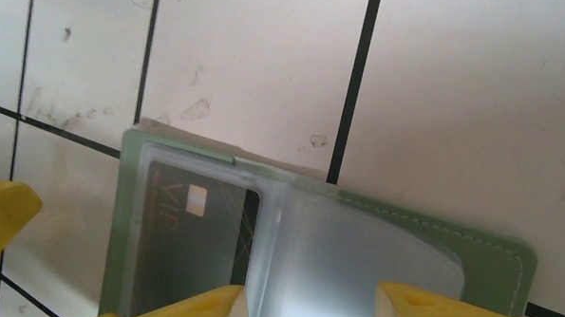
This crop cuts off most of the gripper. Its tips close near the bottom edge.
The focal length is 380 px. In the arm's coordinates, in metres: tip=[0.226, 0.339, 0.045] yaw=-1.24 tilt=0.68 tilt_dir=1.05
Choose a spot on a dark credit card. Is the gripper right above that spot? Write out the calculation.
Dark credit card: at (199, 217)
Where the gripper would land: (357, 272)
Error right in the image ≈ -0.061 m
Error up in the image ≈ 0.017 m
Image right, in the arm's axes = (cos(yaw), sin(yaw)) = (cos(-1.24), sin(-1.24)) = (0.325, -0.946)
Image up, in the arm's axes = (-sin(yaw), cos(yaw)) = (0.946, 0.325)
Move = error right × image right + error up × image up = -0.061 × (0.325, -0.946) + 0.017 × (0.946, 0.325) = (-0.004, 0.063) m
Target = tip + move = (0.226, 0.339) + (-0.004, 0.063) = (0.222, 0.402) m
Length of the move = √((-0.004)² + 0.063²) = 0.063 m
Lined up (within 0.02 m)? 0.063 ≥ 0.02, so no
